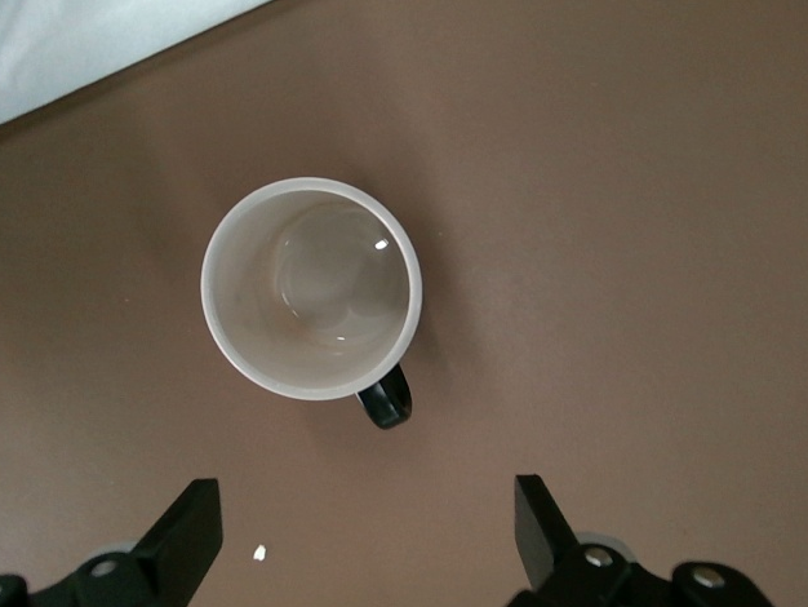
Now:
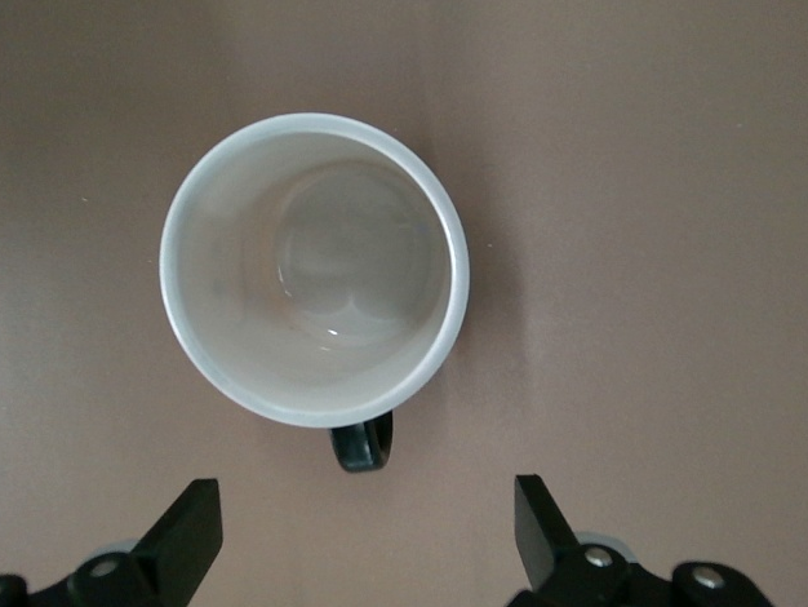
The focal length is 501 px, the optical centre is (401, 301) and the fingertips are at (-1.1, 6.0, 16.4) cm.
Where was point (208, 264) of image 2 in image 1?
[236, 308]
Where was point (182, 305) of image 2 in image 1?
[228, 340]
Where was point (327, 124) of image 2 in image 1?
[290, 185]
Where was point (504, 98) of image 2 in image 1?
[413, 122]
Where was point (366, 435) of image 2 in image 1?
[388, 398]
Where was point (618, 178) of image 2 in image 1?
[518, 151]
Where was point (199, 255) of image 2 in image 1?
[228, 303]
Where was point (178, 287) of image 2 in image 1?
[222, 329]
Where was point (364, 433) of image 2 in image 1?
[386, 397]
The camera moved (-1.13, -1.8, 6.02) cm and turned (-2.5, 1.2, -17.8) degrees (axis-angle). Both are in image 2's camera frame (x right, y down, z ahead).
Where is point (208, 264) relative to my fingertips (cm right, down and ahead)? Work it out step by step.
Match in image 1: (236, 308)
Lens distortion: small
Corrected for the turn = (236, 308) rotated by (2.5, -1.2, 17.8) degrees = (233, 234)
Shift in y = 234 - 264 = -30 px
Pixels from centre = 234 - 301 = -67 px
Depth = (focal length * move down - pixels from centre * move ahead) / shift = (501 * (-1.8) - (-67) * 6.02) / (-30) = (-901.8 - (-403.34)) / (-30) = -498.46 / (-30) = 16.6 cm
Right of the camera = (x - centre x) * depth / focal length = (208 - 401) * 16.6 / 501 = -6.4 cm
Down from the camera = (y - centre y) * depth / focal length = (264 - 301) * 16.6 / 501 = -1.2 cm
Offset = (right, down, depth) - fingertips = (-6.4, -1.2, 16.6) - (-1.1, 6.0, 16.4) = (-5.3, -7.2, 0.2) cm
Is that point where the fingertips would close? no
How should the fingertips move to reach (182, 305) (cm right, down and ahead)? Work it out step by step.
Match in image 1: (228, 340)
Lens distortion: small
Corrected for the turn = (228, 340) rotated by (2.5, -1.2, 17.8) degrees = (216, 262)
Shift in y = 262 - 305 = -43 px
Pixels from centre = 262 - 301 = -39 px
Depth = (focal length * move down - pixels from centre * move ahead) / shift = (501 * (-1.8) - (-39) * 6.02) / (-43) = (-901.8 - (-234.78)) / (-43) = -667.02 / (-43) = 15.5 cm
Right of the camera = (x - centre x) * depth / focal length = (182 - 401) * 15.5 / 501 = -6.8 cm
Down from the camera = (y - centre y) * depth / focal length = (305 - 301) * 15.5 / 501 = 0.1 cm
Offset = (right, down, depth) - fingertips = (-6.8, 0.1, 15.5) - (-1.1, 6.0, 16.4) = (-5.7, -5.9, -0.9) cm
Is that point where the fingertips would close? no
